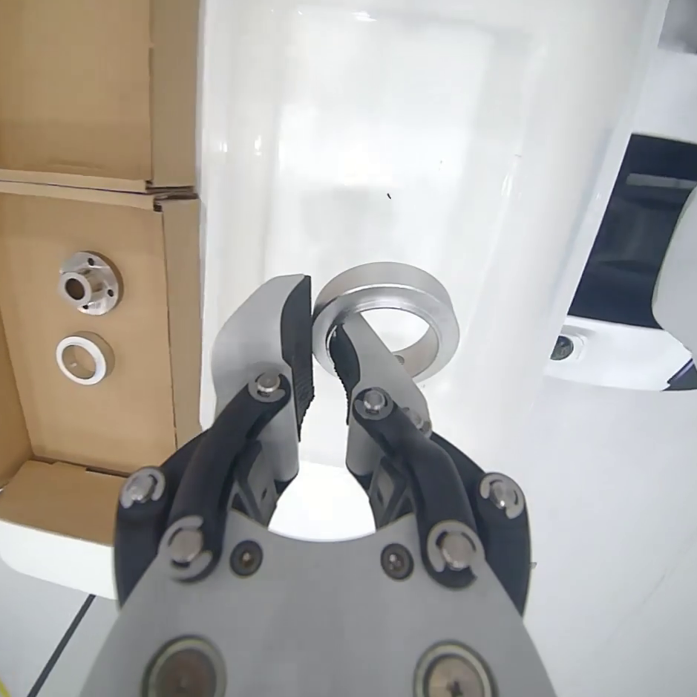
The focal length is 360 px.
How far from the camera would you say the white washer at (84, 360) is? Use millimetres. Approximately 335 mm
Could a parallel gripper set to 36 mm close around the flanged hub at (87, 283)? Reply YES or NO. NO
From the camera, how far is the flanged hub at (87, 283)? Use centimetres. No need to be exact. Approximately 28 cm
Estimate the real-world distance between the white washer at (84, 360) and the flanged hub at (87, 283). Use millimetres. Approximately 94 mm
